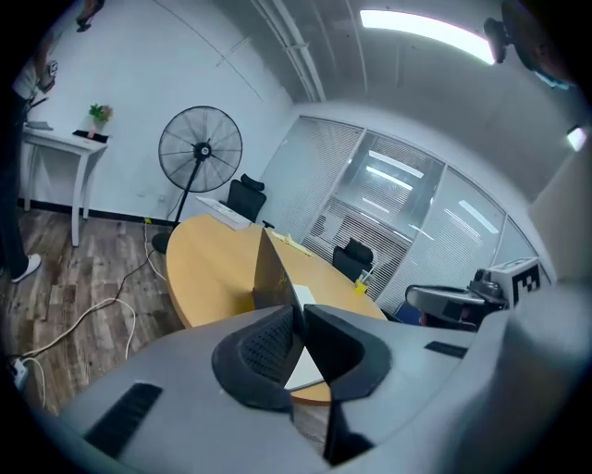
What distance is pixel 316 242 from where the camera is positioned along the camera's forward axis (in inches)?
64.27

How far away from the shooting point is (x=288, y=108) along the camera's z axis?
1.82 m

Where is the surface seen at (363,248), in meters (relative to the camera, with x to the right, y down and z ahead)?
(0.657, 0.123, 1.283)

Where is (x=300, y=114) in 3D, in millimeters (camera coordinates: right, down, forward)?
(57, -1973, 1838)

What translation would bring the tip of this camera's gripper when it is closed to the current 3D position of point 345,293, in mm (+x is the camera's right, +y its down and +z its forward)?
(222, 215, 501)

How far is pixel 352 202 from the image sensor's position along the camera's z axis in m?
1.50

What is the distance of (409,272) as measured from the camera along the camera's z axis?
118.4cm

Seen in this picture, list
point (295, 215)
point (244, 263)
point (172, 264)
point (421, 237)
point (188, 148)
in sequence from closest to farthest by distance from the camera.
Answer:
point (172, 264) → point (244, 263) → point (188, 148) → point (421, 237) → point (295, 215)

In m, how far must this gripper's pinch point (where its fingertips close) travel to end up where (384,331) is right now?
0.06

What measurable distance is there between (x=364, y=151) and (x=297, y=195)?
1.02 meters

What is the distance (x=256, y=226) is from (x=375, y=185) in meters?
1.37

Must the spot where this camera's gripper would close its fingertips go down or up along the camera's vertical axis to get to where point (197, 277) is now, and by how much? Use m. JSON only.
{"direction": "down", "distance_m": 0.027}

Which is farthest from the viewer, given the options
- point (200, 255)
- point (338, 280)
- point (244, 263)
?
point (338, 280)

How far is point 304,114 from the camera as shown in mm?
1802

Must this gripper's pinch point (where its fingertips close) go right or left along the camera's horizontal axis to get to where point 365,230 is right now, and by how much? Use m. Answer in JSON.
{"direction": "right", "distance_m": 0.746}

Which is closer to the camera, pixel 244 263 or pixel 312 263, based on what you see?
pixel 244 263

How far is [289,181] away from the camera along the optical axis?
1814 millimetres

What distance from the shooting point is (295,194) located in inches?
69.21

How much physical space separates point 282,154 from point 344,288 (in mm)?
1986

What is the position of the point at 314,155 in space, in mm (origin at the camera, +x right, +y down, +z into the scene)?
(244, -1079, 1699)

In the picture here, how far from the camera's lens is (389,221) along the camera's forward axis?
1331 mm

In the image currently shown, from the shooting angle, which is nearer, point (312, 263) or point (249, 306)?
point (249, 306)

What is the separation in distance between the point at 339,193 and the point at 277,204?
0.83m

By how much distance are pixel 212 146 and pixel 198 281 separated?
1.35m

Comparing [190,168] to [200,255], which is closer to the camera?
[200,255]

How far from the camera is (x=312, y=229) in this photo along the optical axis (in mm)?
1662

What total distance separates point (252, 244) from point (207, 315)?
391 millimetres
